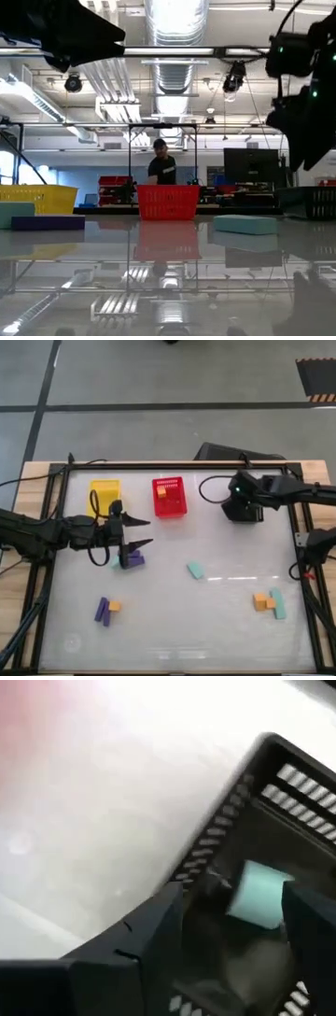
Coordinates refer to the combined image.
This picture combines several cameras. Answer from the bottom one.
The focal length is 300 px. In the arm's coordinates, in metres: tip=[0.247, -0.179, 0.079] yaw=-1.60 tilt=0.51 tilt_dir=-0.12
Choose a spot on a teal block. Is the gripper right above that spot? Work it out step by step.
Teal block: at (259, 894)
Spot straight below the gripper: (221, 896)
Error right in the picture: about 0.019 m
Error up in the picture: about 0.002 m
Picture right, in the arm's axes = (cos(yaw), sin(yaw)) = (cos(-1.60), sin(-1.60)) = (-0.029, -1.000)
Picture up, in the arm's axes = (-sin(yaw), cos(yaw)) = (1.000, -0.029)
Move = error right * picture right + error up * picture up = 0.019 * (-0.029, -1.000) + 0.002 * (1.000, -0.029) = (0.001, -0.019) m
Goal = tip + move = (0.247, -0.179) + (0.001, -0.019) = (0.248, -0.198) m
Distance to move = sqrt(0.001^2 + (-0.019)^2) = 0.019 m
Lined up (within 0.02 m)? 0.019 < 0.02, so yes
